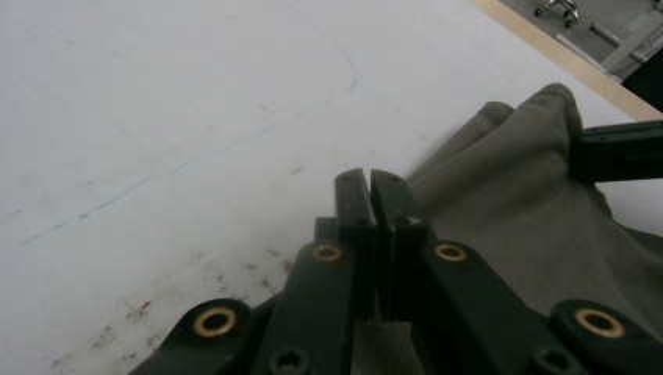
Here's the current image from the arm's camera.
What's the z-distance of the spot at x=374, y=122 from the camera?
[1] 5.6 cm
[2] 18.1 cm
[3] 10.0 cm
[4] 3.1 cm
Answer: 2
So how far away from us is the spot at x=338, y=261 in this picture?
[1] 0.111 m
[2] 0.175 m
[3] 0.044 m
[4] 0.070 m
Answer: 4
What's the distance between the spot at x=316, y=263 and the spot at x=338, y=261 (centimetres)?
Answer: 0.5 cm
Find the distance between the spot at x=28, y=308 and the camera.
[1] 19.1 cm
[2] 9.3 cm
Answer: 2
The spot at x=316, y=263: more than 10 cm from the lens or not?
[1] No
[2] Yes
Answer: 1
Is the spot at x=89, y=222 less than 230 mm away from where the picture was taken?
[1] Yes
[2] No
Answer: 1
